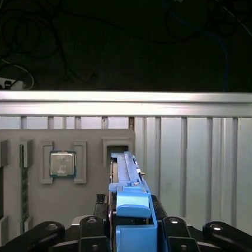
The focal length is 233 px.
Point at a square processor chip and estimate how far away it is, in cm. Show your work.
Position in the image: (62, 163)
Edge pixels: (49, 164), (75, 164)
Size in pixels = 75 - 49 = 26 px
Real size ≈ 3.6 cm
Depth = focal length · real size / size in pixels = 233 · 3.6 / 26 = 32.3 cm
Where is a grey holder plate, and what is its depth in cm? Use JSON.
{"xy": [38, 146], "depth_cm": 32.9}
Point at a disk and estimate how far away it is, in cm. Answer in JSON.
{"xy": [127, 172], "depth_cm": 18.7}
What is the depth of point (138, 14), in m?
1.17
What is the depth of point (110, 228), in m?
0.12
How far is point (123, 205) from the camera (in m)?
0.12
